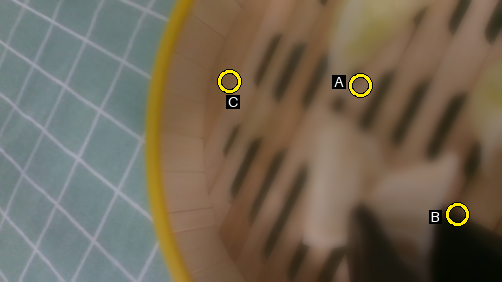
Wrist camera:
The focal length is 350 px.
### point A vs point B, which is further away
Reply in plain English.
Farther: point A

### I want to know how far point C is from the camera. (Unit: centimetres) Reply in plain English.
About 18.6 centimeters from the camera.

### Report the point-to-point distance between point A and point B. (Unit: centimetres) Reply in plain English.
6.9 centimeters or so.

